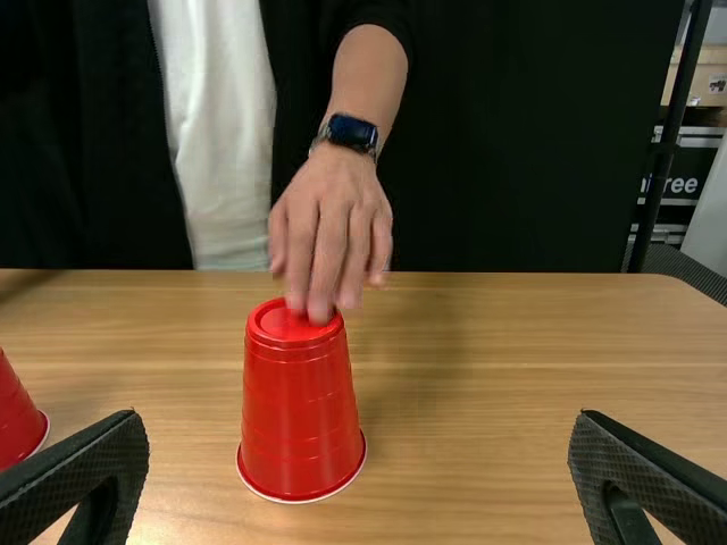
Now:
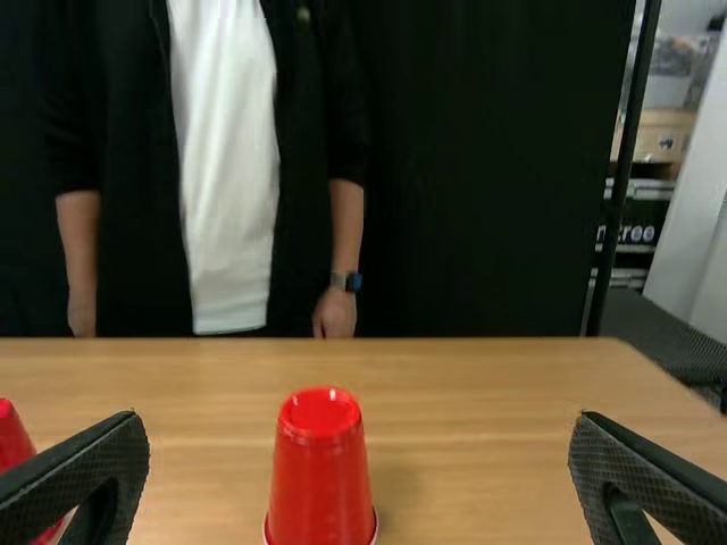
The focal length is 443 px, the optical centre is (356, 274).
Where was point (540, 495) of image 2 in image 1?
hidden
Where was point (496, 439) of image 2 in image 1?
[524, 369]
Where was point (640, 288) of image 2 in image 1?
[677, 244]
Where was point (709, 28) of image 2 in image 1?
out of view
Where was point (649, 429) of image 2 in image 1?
[701, 363]
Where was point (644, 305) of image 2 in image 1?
[682, 260]
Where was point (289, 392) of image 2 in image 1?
hidden
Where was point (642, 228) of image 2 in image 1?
[684, 181]
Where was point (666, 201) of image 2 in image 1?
[713, 149]
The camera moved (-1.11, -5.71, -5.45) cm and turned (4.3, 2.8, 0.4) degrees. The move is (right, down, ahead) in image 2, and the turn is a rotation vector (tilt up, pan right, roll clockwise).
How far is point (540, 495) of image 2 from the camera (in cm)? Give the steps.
Match in image 1: hidden, so can't triangulate
Depth by eye ~ 39.9 cm
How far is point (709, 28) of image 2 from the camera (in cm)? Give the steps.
Match in image 1: out of view, so can't triangulate
Depth by eye ~ 186.9 cm
